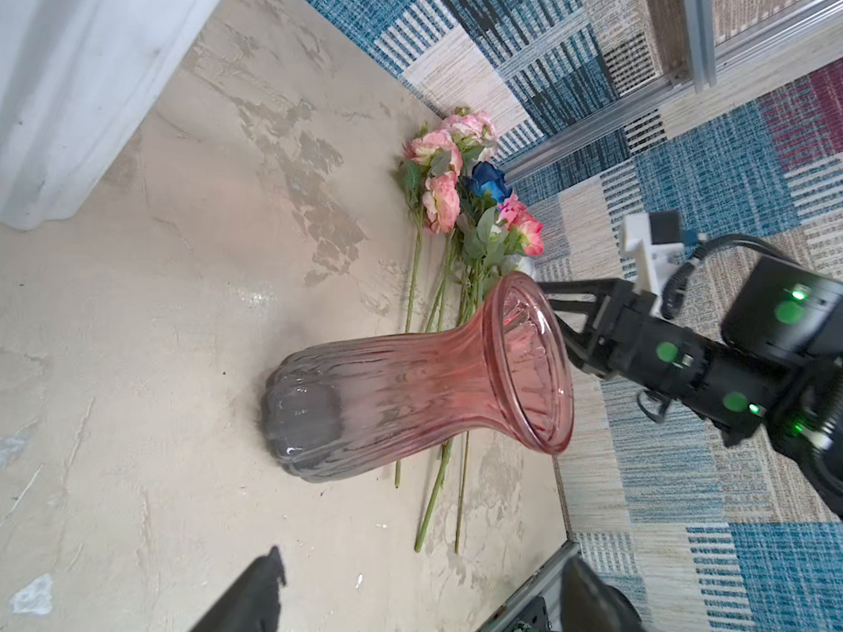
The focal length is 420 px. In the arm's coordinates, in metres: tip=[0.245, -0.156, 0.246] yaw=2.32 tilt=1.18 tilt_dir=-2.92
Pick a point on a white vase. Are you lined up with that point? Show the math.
White vase: pixel (25, 75)
Spot straight below the gripper: (80, 575)
Error right in the picture ≈ -0.099 m
Error up in the picture ≈ 0.153 m
Picture right, in the arm's axes = (cos(yaw), sin(yaw)) = (cos(2.32), sin(2.32)) = (-0.681, 0.732)
Picture up, in the arm's axes = (-sin(yaw), cos(yaw)) = (-0.732, -0.681)
Move = error right * picture right + error up * picture up = -0.099 * (-0.681, 0.732) + 0.153 * (-0.732, -0.681) = (-0.045, -0.177) m
Target = tip + move = (0.245, -0.156) + (-0.045, -0.177) = (0.200, -0.333) m
Length of the move = sqrt((-0.045)^2 + (-0.177)^2) = 0.183 m
Lined up (within 0.02 m)? 0.183 >= 0.02, so no
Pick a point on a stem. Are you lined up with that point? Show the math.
Stem: pixel (422, 533)
Spot straight below the gripper: (80, 575)
Error right in the picture ≈ 0.292 m
Error up in the picture ≈ 0.033 m
Picture right, in the arm's axes = (cos(yaw), sin(yaw)) = (cos(2.32), sin(2.32)) = (-0.681, 0.732)
Picture up, in the arm's axes = (-sin(yaw), cos(yaw)) = (-0.732, -0.681)
Move = error right * picture right + error up * picture up = 0.292 * (-0.681, 0.732) + 0.033 * (-0.732, -0.681) = (-0.223, 0.191) m
Target = tip + move = (0.245, -0.156) + (-0.223, 0.191) = (0.022, 0.035) m
Length of the move = sqrt((-0.223)^2 + 0.191^2) = 0.294 m
Lined up (within 0.02 m)? 0.294 >= 0.02, so no
